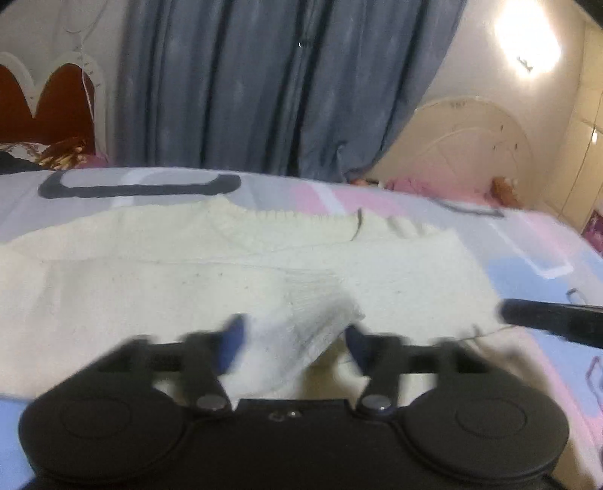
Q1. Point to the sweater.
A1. (151, 287)

